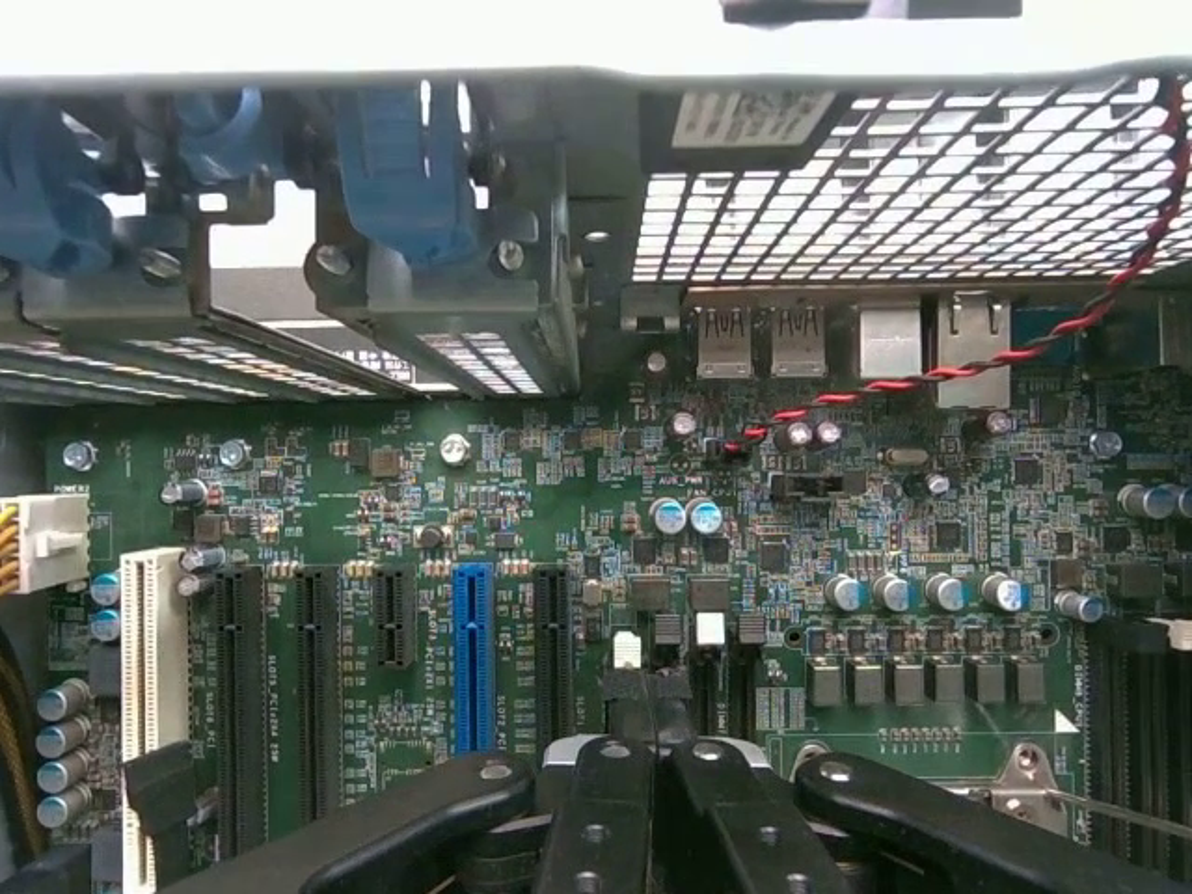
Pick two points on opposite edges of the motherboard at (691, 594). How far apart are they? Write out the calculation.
Actual size ≈ 30.2 cm
Edge pixels: (51, 643), (1177, 558)
Apparent size = √((1177 - 51)² + (643 - 558)²) = 1129 px
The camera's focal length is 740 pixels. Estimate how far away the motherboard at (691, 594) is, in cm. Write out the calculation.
Distance = focal length × actual size / apparent size = 740 × 30.2 / 1129 = 19.8 cm
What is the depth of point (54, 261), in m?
0.079
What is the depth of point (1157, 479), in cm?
19.3
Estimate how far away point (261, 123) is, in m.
0.076
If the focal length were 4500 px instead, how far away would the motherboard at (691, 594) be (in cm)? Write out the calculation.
Distance = focal length × actual size / apparent size = 4500 × 30.2 / 1129 = 120.4 cm
